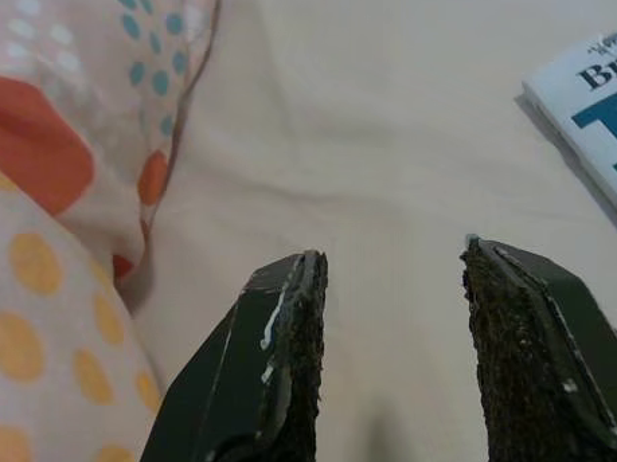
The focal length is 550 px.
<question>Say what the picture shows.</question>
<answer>The picture shows a dark two-fingered gripper over a cream cloth surface, with colorful spotted fabric on the left and part of a white printed item at the upper right.</answer>
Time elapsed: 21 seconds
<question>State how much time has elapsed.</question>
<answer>21 seconds have elapsed.</answer>
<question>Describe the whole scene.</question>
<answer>Two dark gripper fingers with rough, worn inner surfaces reach in from the bottom over a pale cream cloth surface. On the left is a bunched fabric with orange, yellow, blue and white spots. At the upper right, part of a white book or box with dark lettering and a blue-teal design is visible.</answer>
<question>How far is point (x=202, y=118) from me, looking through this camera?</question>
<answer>34.1 centimetres</answer>
